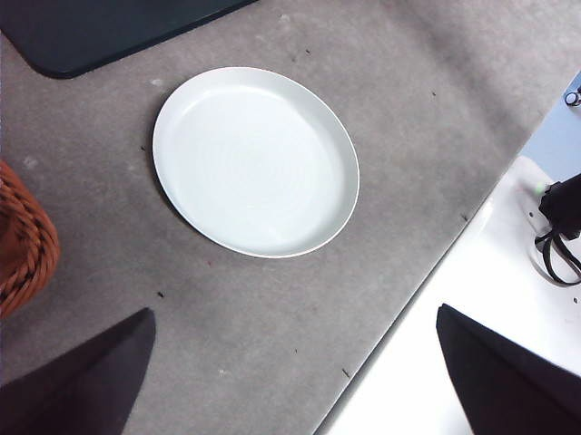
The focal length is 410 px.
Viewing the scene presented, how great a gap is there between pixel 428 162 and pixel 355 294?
0.185m

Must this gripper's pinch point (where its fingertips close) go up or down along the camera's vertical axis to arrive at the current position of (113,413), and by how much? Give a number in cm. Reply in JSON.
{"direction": "down", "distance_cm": 1.8}

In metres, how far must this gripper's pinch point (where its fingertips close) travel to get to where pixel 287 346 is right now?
0.216

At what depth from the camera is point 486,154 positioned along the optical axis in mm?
501

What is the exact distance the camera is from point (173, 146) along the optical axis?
0.344 m

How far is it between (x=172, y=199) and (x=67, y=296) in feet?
0.323

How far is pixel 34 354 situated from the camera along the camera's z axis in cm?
26.4

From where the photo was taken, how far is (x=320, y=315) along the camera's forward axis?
0.346 meters

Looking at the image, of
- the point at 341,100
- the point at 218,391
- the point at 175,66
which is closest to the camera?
the point at 218,391

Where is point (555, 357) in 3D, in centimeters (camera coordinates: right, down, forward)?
(26.6, 14.5, 42.7)

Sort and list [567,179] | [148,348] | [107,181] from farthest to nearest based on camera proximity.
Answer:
[567,179] → [107,181] → [148,348]

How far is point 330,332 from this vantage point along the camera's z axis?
0.345m

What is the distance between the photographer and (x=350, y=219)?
0.393m

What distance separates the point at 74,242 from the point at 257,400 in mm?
175

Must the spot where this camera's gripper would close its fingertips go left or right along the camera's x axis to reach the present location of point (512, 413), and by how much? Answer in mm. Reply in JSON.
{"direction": "right", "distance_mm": 44}

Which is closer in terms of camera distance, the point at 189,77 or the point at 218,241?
the point at 218,241

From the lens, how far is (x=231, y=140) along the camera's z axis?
14.60 inches

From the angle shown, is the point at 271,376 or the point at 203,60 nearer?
the point at 271,376

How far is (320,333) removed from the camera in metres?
0.341

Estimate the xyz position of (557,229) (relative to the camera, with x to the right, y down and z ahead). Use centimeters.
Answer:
(30.9, 1.4, 49.1)

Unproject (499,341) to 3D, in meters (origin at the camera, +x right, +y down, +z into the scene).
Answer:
(0.047, 0.029, 0.097)

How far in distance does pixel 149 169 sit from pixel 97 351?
263 millimetres

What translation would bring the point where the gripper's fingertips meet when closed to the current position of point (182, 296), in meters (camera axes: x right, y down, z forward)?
(-0.088, 0.030, 0.187)

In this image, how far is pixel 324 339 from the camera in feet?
1.116

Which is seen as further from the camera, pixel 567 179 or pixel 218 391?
pixel 567 179

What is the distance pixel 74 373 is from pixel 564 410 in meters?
0.093

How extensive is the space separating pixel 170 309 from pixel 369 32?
39.8cm
